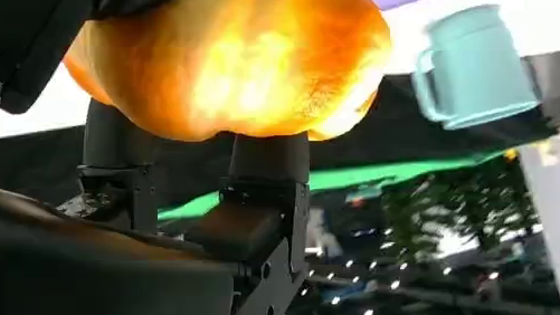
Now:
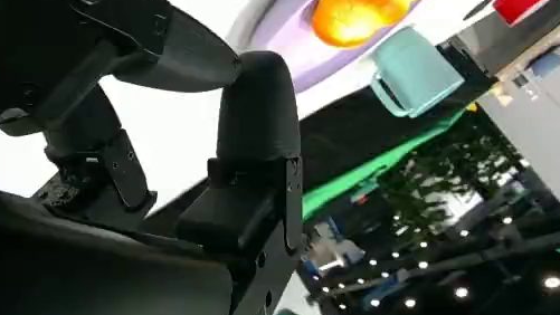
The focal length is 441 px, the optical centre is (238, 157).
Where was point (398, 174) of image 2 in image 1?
[406, 192]
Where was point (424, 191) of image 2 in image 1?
[425, 218]
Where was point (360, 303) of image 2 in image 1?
[322, 295]
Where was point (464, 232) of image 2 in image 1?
[447, 271]
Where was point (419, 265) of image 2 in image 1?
[391, 283]
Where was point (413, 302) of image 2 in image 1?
[370, 313]
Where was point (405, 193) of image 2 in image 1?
[405, 212]
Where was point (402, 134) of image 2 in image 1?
[427, 152]
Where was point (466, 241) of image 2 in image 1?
[445, 280]
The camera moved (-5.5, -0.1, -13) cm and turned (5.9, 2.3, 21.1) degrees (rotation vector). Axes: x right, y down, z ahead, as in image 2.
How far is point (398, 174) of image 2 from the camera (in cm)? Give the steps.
In image 1: (406, 192)
Lens distortion: small
Without the rotation = (406, 192) rotated by (-5.9, -2.3, -21.1) degrees = (397, 177)
Disparity in y = 177 - 174 = 3 px, too small to triangulate
Estimated depth ≈ 412.6 cm
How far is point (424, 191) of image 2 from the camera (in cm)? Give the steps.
In image 1: (425, 218)
Lens distortion: small
Without the rotation = (425, 218) rotated by (-5.9, -2.3, -21.1) degrees = (424, 194)
Disparity in y = 194 - 191 = 3 px, too small to triangulate
Estimated depth ≈ 408.7 cm
